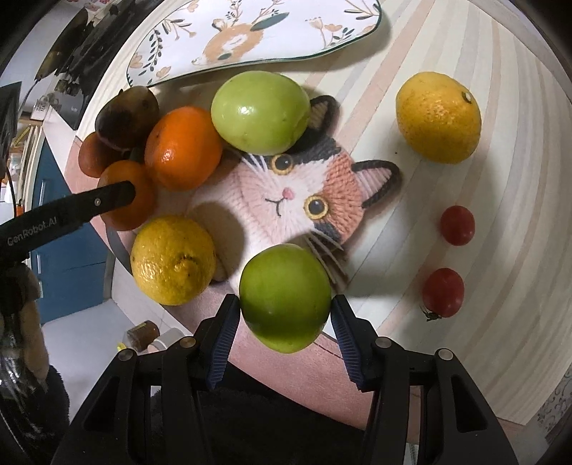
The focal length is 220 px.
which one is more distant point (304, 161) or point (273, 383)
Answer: point (273, 383)
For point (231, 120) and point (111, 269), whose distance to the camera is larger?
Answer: point (111, 269)
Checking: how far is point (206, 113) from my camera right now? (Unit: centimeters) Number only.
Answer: 12.4
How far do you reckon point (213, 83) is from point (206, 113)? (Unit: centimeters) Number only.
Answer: 6.7
